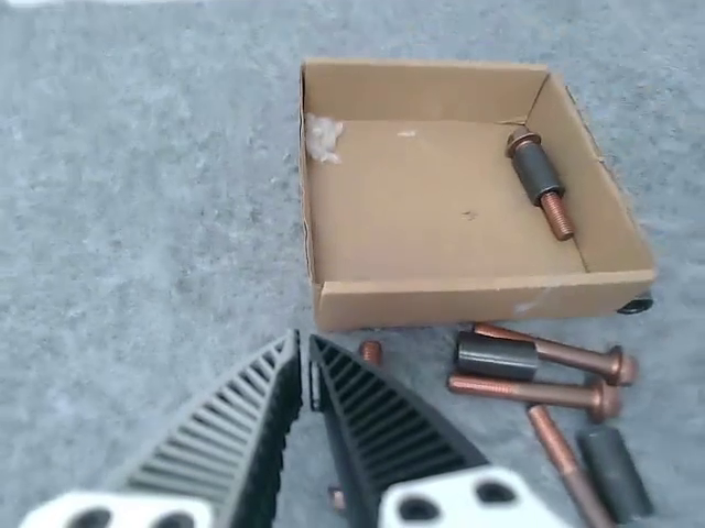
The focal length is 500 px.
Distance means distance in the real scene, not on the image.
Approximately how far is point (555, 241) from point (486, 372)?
9.1 centimetres

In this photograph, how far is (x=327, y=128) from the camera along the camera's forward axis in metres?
0.277

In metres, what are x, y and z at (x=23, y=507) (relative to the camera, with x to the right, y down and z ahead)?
(-0.116, 0.089, 0.180)

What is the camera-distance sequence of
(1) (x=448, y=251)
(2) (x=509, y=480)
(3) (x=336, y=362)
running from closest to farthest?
1. (2) (x=509, y=480)
2. (3) (x=336, y=362)
3. (1) (x=448, y=251)

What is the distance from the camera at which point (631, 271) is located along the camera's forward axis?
0.720 ft

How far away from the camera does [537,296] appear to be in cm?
20.2

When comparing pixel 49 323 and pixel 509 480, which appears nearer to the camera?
pixel 509 480

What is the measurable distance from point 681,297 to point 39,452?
28.8cm

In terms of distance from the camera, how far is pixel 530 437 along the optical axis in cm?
20.7

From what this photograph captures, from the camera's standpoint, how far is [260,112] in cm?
28.7

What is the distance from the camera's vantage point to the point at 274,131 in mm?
279

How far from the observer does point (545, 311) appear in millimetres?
220

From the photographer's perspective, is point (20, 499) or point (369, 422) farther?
point (20, 499)

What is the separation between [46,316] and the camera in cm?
21.2

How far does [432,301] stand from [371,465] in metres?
0.114

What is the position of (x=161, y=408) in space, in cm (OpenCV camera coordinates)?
(-7.2, 5.8, 19.8)

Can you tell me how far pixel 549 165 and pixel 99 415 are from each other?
0.238m
